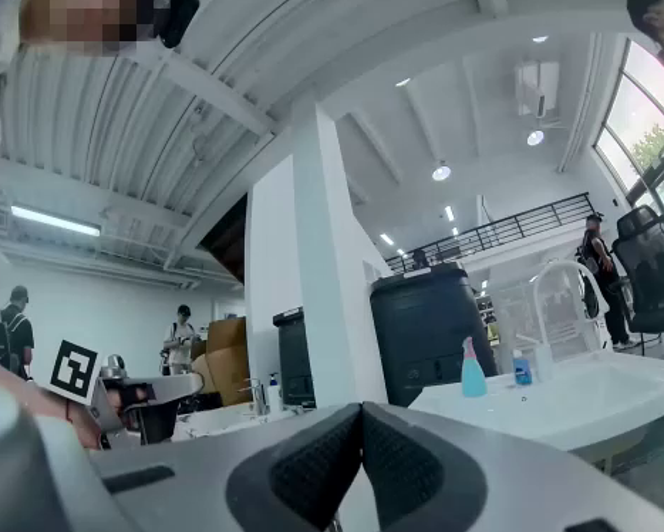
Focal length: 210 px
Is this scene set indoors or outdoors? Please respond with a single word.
Indoors

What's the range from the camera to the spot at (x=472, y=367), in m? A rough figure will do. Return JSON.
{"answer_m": 0.5}

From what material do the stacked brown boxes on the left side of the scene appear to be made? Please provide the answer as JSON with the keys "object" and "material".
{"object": "brown boxes", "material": "cardboard"}

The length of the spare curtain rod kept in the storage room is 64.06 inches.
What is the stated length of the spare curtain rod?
It is 64.06 inches.

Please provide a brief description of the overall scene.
The photograph shows a bright, white-walled space with a high ceiling, a central pillar and a railed upper level, viewed from behind a pair of dark gripper jaws. A white basin with bottles standing on it is on the right, near large dark bins, while brown boxes are visible on the left. Several people are present in the background.

